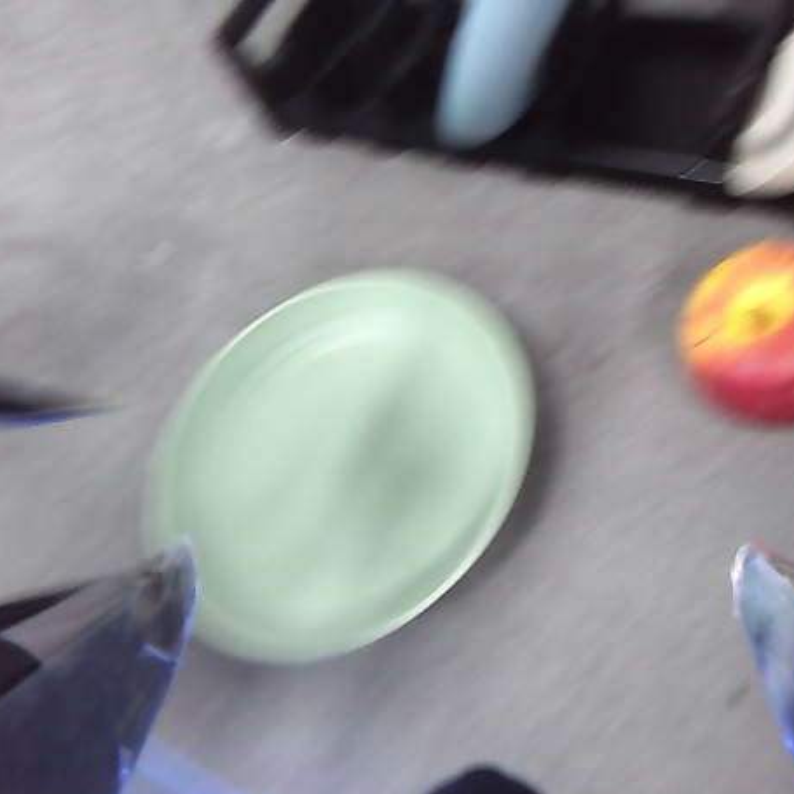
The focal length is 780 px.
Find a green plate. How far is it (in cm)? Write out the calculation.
Location: (342, 459)
Edges: (193, 539), (531, 370)
Span in the image = sqrt((531 - 193)**2 + (539 - 370)**2) = 378 px
Actual span ~ 20.3 cm
Depth = focal length * actual span / span in the image = 780 * 20.3 / 378 = 41.9 cm
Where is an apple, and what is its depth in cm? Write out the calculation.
Location: (772, 332)
Edges: (761, 423), (781, 241)
Span in the image = sqrt((781 - 761)**2 + (423 - 241)**2) = 183 px
Actual span ~ 7.5 cm
Depth = focal length * actual span / span in the image = 780 * 7.5 / 183 = 32.0 cm
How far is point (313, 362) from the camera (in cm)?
45.4
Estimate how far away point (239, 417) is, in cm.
45.3
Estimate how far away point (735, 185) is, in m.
0.39
